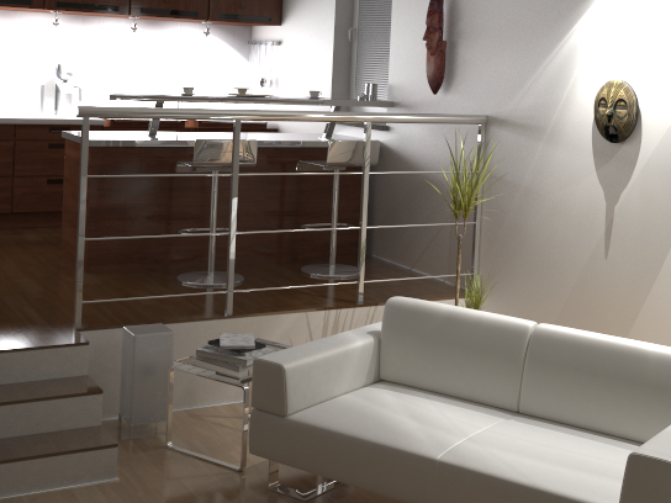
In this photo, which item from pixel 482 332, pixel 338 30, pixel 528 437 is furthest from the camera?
pixel 338 30

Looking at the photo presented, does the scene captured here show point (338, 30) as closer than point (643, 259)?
No

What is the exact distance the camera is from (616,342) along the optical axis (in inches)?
166

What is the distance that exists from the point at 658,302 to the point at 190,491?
7.34ft

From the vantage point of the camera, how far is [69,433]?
15.8ft

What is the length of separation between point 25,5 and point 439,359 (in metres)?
4.67

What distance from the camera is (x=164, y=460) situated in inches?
195

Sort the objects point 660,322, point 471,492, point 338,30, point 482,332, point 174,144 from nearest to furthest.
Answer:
point 471,492
point 482,332
point 660,322
point 174,144
point 338,30

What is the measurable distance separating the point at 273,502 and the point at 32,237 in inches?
152

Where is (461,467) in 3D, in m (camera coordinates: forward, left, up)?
(3.89, -0.45, -0.75)

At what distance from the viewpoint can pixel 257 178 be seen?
698 centimetres

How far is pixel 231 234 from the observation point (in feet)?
18.4

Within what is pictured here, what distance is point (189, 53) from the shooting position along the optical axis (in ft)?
29.6

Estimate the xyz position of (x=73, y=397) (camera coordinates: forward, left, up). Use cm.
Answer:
(485, 110, -60)

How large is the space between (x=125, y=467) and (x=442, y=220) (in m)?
2.61

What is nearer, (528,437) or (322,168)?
(528,437)

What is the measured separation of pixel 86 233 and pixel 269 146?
1.23 m

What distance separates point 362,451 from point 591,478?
0.87 meters

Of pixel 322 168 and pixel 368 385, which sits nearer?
pixel 368 385

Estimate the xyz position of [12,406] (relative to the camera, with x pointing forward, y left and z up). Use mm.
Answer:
(4742, 1319, -620)

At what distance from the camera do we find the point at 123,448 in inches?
201

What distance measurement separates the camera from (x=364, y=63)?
7.76m

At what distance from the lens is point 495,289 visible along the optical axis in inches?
244
